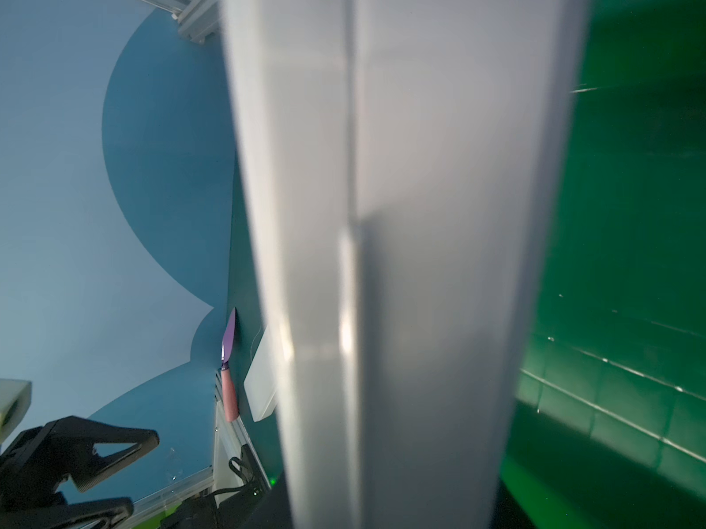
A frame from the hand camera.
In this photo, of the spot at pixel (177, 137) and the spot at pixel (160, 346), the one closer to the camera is the spot at pixel (177, 137).
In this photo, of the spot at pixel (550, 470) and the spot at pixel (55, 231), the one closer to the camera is the spot at pixel (550, 470).
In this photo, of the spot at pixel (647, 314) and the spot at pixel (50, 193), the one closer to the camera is the spot at pixel (647, 314).
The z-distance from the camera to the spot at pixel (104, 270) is 579 mm.
